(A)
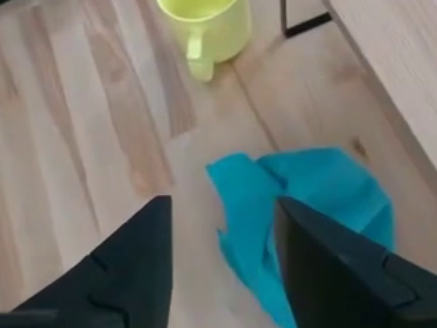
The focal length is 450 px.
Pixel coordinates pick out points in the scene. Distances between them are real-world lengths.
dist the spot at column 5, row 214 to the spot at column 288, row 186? 30.1 cm
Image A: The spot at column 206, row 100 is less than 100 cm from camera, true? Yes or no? Yes
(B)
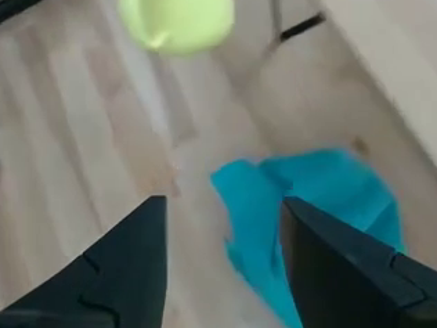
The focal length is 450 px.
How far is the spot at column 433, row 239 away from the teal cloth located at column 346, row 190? 8.7 cm or so.
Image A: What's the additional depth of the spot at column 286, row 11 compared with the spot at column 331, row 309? Close to 40.9 cm.
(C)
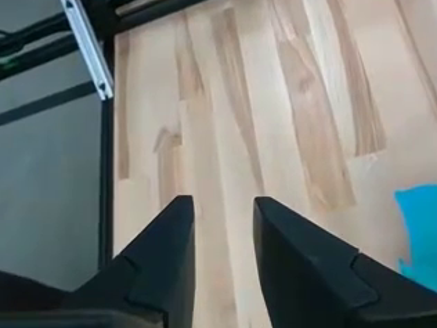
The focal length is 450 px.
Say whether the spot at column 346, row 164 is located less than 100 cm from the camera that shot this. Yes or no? Yes
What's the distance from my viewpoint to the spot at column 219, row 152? Looks like 51.9 cm.
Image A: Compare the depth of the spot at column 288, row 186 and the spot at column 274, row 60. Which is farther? The more distant is the spot at column 274, row 60.
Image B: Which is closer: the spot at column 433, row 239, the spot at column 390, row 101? Going with the spot at column 390, row 101.
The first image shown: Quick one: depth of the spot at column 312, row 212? 10.0 cm or so.
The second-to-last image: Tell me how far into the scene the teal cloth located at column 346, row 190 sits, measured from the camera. The depth is 37.5 cm.
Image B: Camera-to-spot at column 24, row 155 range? Maybe 49.6 cm.
